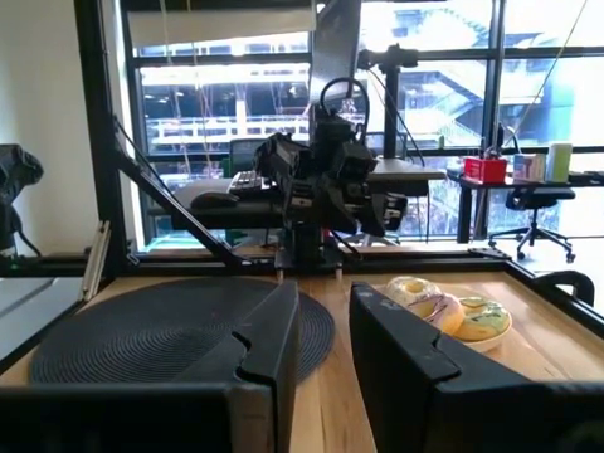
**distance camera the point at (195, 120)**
Maybe 3.376 m.

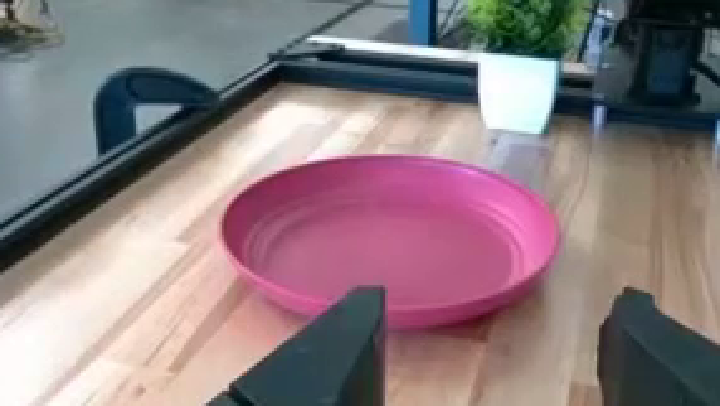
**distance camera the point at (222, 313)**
Maybe 0.443 m.

